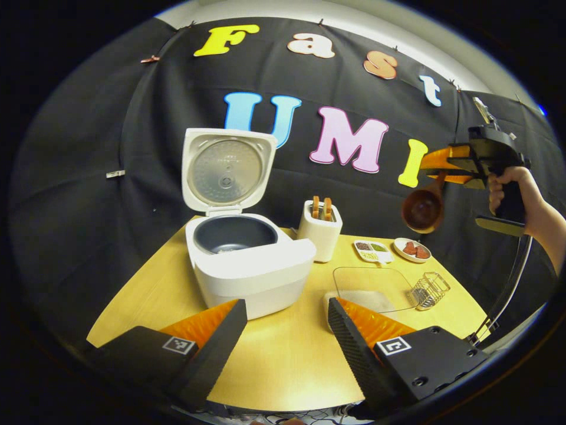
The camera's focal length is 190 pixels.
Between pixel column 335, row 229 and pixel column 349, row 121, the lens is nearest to pixel column 335, row 229.
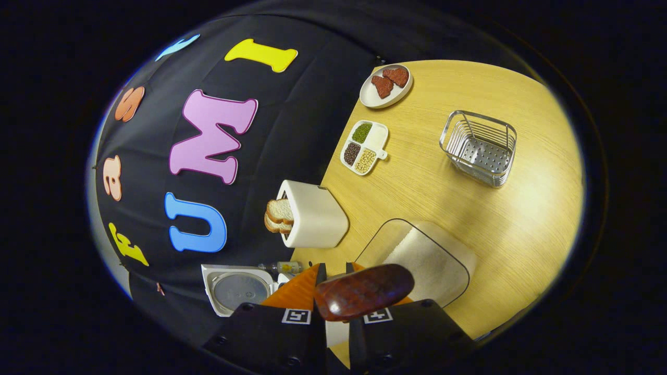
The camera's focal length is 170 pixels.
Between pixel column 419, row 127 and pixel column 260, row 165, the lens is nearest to pixel column 419, row 127.
